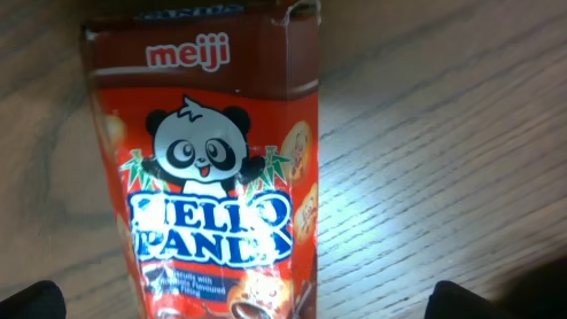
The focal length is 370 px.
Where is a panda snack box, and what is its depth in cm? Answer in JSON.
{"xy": [203, 72], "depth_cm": 10.4}
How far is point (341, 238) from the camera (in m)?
0.172
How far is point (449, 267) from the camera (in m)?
0.177
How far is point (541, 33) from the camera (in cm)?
13.7
